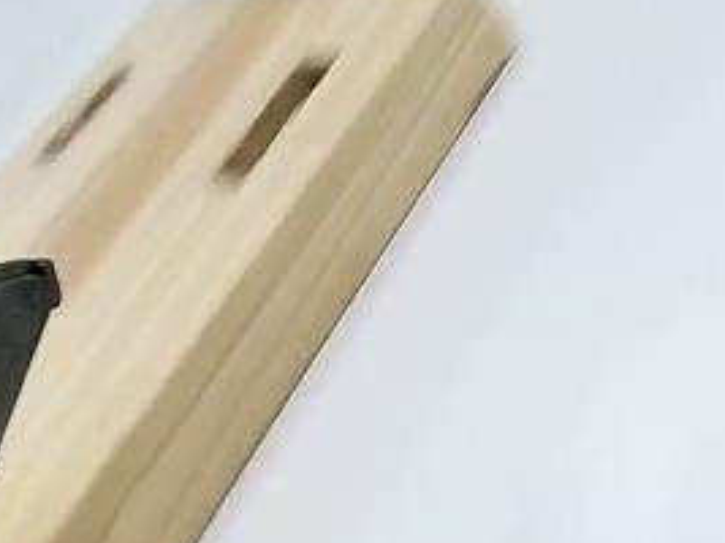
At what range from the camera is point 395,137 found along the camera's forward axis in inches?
6.83

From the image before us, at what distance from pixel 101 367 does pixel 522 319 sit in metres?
0.08

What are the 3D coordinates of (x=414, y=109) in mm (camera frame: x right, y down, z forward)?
(11, -35, 176)

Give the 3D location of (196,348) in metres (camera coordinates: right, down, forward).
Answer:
(-0.029, 0.014, 0.154)

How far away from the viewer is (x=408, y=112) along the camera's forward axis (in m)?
0.17

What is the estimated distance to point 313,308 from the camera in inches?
6.55

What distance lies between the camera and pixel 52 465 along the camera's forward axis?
155 millimetres

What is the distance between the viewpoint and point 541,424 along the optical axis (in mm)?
129

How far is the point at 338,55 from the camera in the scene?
0.19 meters

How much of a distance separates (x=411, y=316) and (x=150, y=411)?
0.161 feet

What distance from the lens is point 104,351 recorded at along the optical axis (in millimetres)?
168

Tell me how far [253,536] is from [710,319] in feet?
0.28

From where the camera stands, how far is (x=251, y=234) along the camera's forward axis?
164 millimetres

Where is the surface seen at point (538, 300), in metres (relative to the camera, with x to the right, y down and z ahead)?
(0.031, 0.005, 0.143)

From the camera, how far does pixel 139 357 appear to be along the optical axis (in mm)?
160
